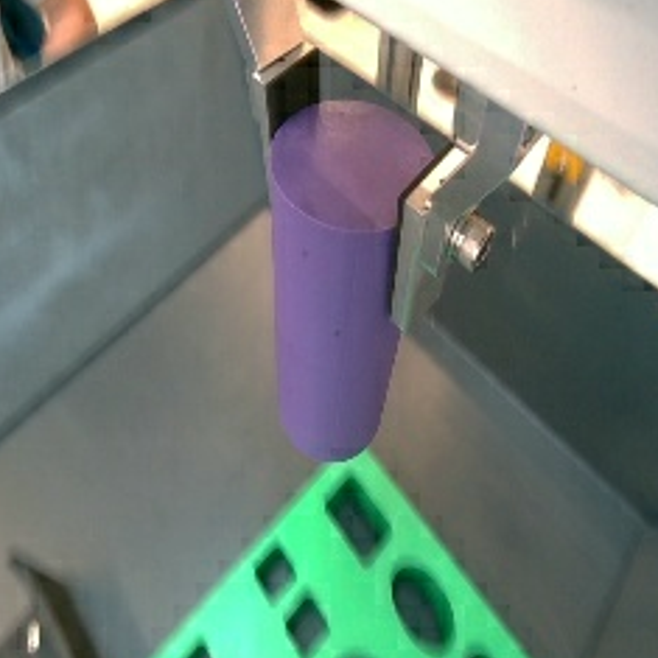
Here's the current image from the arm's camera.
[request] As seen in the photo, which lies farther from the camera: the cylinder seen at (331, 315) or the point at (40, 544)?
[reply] The point at (40, 544) is further away.
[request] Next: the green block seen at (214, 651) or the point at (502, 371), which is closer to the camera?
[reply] The green block seen at (214, 651), it seems.
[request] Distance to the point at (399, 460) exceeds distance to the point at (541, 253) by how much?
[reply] My estimate is 5.9 cm.
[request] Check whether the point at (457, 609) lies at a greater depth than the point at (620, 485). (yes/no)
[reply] no
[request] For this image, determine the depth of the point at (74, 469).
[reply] Around 42.8 cm.
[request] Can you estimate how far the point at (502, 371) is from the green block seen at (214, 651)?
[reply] Approximately 33.5 cm.
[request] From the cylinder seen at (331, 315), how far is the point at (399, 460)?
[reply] ~32.3 cm
